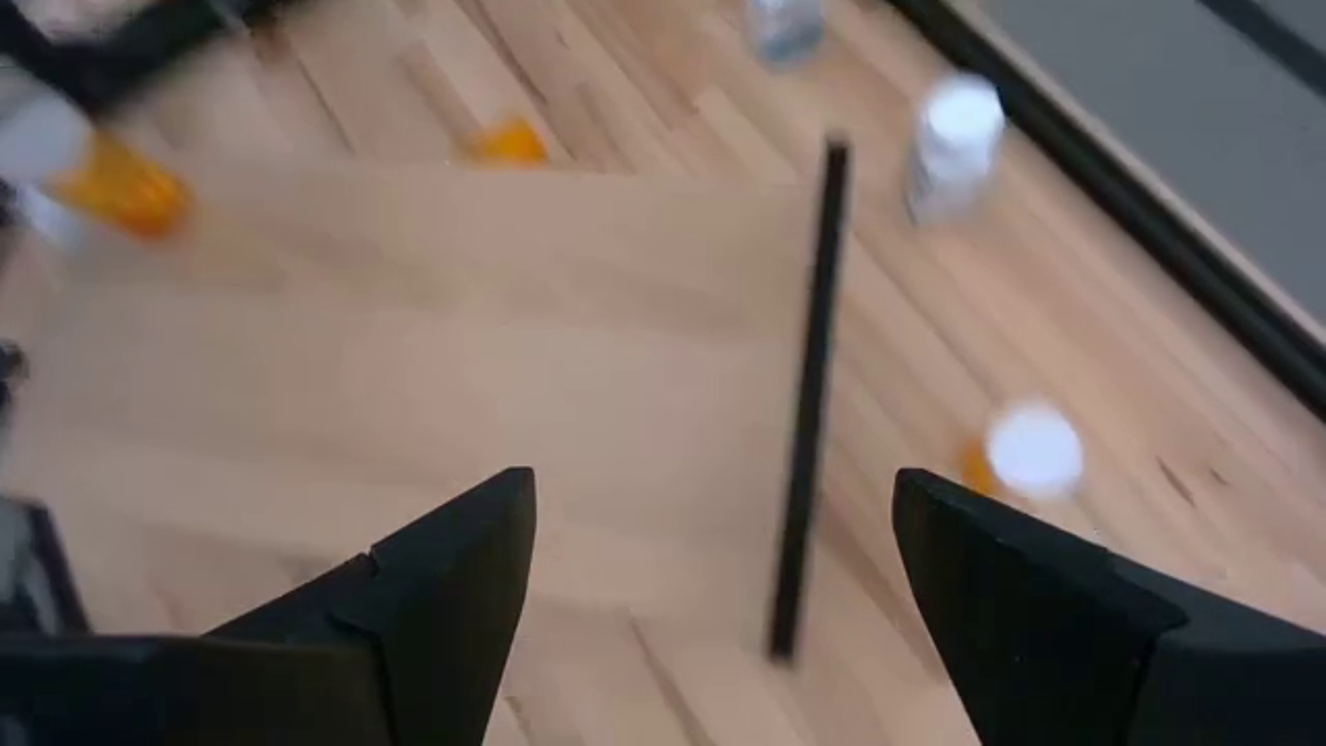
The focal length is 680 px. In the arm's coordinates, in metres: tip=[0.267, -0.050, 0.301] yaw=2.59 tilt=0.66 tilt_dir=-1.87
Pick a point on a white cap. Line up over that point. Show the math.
White cap: pixel (1032, 444)
Going straight down, the gripper lands at: (764, 537)
Offset right in the image ≈ 0.132 m
Offset up in the image ≈ 0.048 m
Image right, in the arm's axes = (cos(yaw), sin(yaw)) = (cos(2.59), sin(2.59)) = (-0.852, 0.524)
Image up, in the arm's axes = (-sin(yaw), cos(yaw)) = (-0.524, -0.852)
Move = offset right × image right + offset up × image up = 0.132 × (-0.852, 0.524) + 0.048 × (-0.524, -0.852) = (-0.138, 0.028) m
Target = tip + move = (0.267, -0.050) + (-0.138, 0.028) = (0.129, -0.022) m
Length of the move = √((-0.138)² + 0.028²) = 0.141 m
Lined up already (within 0.02 m)? 0.141 ≥ 0.02, so no
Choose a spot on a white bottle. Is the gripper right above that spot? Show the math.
White bottle: pixel (960, 127)
Going straight down, the gripper lands at: (764, 537)
Offset right in the image ≈ 0.112 m
Offset up in the image ≈ 0.220 m
Image right, in the arm's axes = (cos(yaw), sin(yaw)) = (cos(2.59), sin(2.59)) = (-0.852, 0.524)
Image up, in the arm's axes = (-sin(yaw), cos(yaw)) = (-0.524, -0.852)
Move = offset right × image right + offset up × image up = 0.112 × (-0.852, 0.524) + 0.220 × (-0.524, -0.852) = (-0.211, -0.129) m
Target = tip + move = (0.267, -0.050) + (-0.211, -0.129) = (0.056, -0.179) m
Length of the move = √((-0.211)² + (-0.129)²) = 0.247 m
Lined up (within 0.02 m)? 0.247 ≥ 0.02, so no
